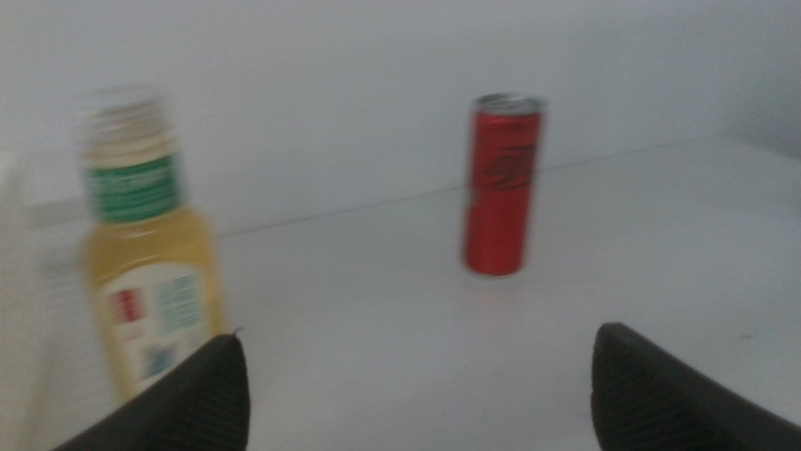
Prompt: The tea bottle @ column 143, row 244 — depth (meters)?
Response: 0.273m

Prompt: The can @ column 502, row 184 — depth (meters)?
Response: 0.439m

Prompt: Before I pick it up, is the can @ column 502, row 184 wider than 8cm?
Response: no

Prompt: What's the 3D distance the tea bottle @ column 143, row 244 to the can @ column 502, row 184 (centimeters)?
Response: 26.4cm

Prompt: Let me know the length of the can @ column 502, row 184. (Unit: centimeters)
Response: 14.9cm

